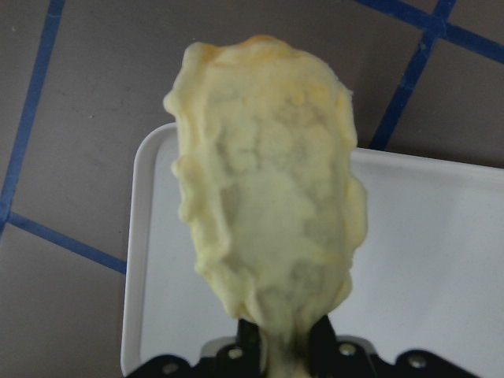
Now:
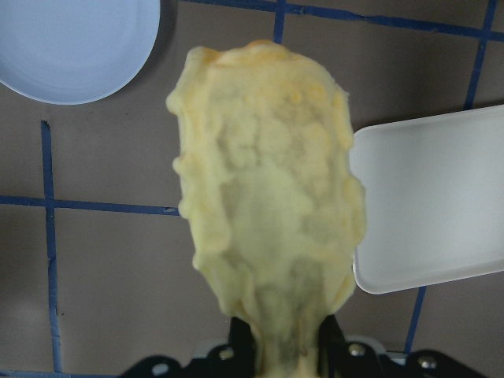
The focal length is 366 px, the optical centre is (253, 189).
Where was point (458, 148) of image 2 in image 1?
hidden
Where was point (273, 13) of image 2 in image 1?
out of view
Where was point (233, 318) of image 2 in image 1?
on the gripper
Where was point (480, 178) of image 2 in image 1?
[373, 277]
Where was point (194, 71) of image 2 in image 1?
moved
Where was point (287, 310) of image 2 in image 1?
moved
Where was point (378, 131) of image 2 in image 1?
hidden
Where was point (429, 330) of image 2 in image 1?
out of view
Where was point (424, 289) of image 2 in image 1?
out of view
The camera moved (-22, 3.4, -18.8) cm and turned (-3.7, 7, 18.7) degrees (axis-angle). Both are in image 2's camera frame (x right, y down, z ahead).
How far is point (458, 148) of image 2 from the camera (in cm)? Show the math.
Same point in image 1: hidden, so can't triangulate
Depth ~ 44.5 cm
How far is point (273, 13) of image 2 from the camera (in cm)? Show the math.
Same point in image 1: out of view, so can't triangulate
Depth ~ 39.2 cm
